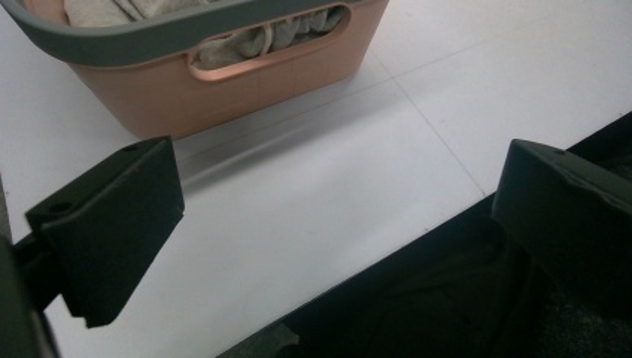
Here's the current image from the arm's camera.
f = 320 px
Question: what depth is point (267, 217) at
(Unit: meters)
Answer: ~0.186 meters

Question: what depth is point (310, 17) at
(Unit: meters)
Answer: ~0.161 meters

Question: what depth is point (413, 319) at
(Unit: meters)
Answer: ~0.182 meters

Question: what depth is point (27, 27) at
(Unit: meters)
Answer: ~0.116 meters

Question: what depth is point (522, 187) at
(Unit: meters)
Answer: ~0.080 meters

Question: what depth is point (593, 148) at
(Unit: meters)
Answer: ~0.239 meters

